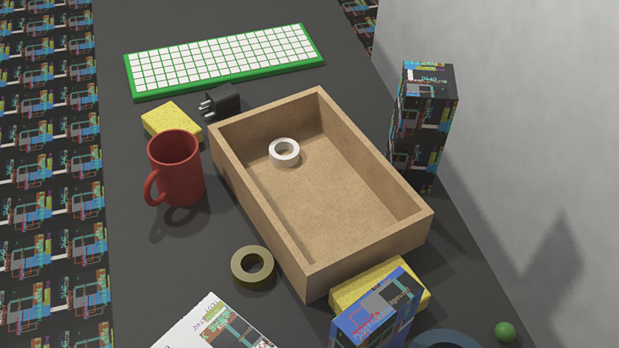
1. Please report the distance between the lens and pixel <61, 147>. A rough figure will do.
~76 inches
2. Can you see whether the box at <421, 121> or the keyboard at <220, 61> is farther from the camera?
The keyboard
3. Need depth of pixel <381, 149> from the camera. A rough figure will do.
~36 inches
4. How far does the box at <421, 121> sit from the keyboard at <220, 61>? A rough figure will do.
~18 inches
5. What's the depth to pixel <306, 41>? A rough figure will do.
~43 inches
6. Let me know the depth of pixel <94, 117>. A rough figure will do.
~80 inches
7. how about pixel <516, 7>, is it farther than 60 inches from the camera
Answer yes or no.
No
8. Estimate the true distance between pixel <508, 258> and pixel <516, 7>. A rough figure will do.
~20 inches
